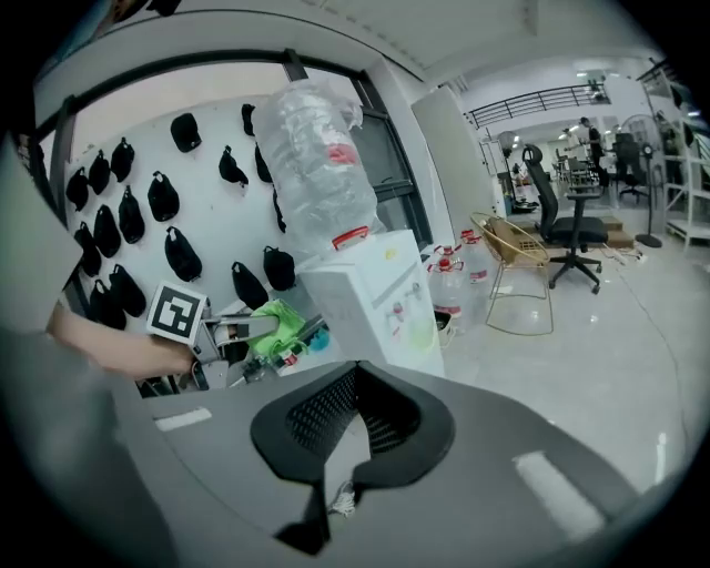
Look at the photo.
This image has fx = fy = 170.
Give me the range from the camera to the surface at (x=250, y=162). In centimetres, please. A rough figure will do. 73
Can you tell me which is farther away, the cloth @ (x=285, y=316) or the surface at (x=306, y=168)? surface at (x=306, y=168)
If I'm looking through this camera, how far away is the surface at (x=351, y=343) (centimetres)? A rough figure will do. 54
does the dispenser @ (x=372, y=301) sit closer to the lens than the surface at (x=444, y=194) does Yep
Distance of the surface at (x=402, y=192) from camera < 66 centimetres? Nope
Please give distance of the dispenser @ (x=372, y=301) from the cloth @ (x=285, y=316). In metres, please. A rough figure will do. 0.19
